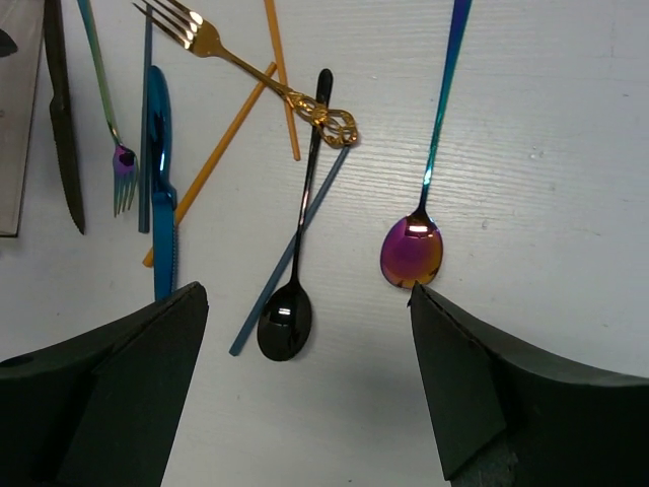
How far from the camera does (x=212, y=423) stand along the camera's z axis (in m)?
0.310

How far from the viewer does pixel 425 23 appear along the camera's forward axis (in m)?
0.271

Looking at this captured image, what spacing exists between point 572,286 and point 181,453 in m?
0.313

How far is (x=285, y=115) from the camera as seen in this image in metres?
0.296

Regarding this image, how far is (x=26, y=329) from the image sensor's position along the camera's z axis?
0.358 m

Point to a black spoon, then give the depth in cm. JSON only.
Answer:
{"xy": [294, 254], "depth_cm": 29.0}

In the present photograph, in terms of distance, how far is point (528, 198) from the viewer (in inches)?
9.99

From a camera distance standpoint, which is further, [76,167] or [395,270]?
[76,167]

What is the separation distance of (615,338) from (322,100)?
24.6 centimetres

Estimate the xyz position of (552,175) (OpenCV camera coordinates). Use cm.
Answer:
(14.5, -4.7, 25.1)

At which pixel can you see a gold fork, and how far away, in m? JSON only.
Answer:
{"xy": [243, 66], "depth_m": 0.302}

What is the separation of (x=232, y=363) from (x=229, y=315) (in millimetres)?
38

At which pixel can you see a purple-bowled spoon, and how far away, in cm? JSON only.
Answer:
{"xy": [414, 249], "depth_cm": 25.1}

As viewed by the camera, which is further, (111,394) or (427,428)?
(427,428)

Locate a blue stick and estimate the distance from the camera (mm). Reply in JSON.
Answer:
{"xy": [254, 320], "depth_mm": 300}

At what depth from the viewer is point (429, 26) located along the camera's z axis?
270 mm

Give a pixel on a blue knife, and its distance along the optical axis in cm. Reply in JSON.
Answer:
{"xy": [160, 183], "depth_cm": 31.7}

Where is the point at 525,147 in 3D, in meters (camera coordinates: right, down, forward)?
(0.130, -0.066, 0.255)

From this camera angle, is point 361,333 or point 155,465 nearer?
point 155,465

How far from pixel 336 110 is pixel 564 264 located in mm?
182

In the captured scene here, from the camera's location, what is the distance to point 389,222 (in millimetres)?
276

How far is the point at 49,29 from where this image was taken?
0.347 m
